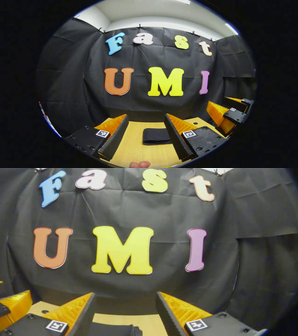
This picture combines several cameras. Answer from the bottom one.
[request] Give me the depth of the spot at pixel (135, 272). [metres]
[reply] 0.676 metres
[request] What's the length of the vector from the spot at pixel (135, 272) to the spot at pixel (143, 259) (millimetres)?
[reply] 92 millimetres
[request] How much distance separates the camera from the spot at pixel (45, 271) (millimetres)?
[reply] 548 millimetres
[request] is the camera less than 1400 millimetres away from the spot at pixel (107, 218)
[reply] yes
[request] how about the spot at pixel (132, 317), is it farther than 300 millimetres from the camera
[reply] yes
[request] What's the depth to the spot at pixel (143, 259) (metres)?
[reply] 0.685 metres
